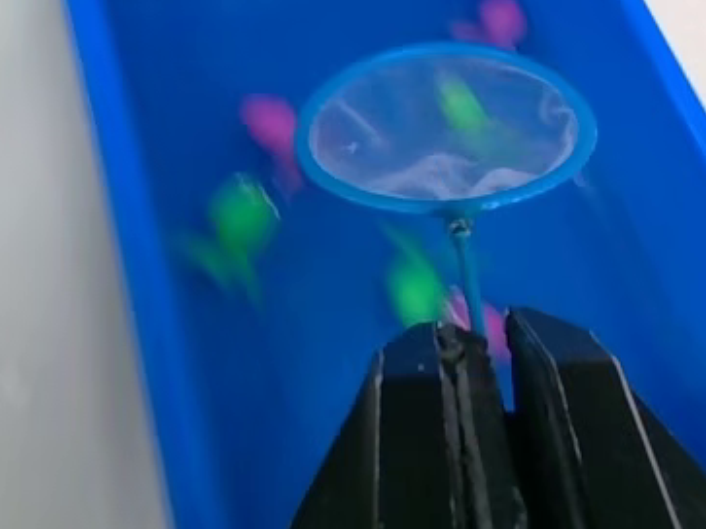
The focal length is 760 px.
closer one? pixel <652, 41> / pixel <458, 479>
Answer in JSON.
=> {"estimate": "pixel <458, 479>"}
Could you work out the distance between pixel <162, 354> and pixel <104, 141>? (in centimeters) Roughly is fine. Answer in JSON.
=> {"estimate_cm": 6}
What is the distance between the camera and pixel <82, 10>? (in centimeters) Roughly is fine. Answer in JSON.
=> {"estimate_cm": 23}
